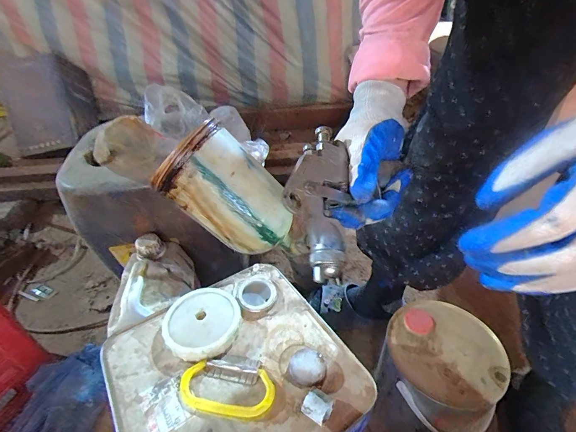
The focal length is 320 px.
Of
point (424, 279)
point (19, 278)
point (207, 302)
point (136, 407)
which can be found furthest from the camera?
point (19, 278)

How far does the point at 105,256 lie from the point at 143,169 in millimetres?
217

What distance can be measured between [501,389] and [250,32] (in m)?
1.234

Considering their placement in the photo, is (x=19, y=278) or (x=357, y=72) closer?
(x=357, y=72)

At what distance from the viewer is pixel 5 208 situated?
103.2 cm

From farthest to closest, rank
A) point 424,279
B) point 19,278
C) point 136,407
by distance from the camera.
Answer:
point 19,278 > point 424,279 > point 136,407

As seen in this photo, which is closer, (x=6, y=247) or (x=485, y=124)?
(x=485, y=124)

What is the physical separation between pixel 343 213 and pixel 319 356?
165mm

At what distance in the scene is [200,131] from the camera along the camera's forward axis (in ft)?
0.816

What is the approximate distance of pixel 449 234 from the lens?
576 millimetres

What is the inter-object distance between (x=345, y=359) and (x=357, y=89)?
29.3 cm

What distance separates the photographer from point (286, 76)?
1.227 meters

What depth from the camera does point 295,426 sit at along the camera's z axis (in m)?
0.298

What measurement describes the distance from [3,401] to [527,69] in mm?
969

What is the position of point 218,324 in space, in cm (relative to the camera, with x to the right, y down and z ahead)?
(-7.9, 12.4, 36.4)

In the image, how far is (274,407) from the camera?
0.312m

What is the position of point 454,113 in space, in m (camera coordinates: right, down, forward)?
(0.226, -0.139, 0.425)

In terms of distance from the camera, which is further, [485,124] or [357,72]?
[485,124]

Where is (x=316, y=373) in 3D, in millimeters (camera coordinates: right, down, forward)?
(29, 162, 326)

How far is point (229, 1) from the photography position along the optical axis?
1063 millimetres

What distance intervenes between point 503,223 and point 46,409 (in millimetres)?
714

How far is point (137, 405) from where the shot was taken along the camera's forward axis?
12.26 inches

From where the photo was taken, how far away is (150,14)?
1.165 meters
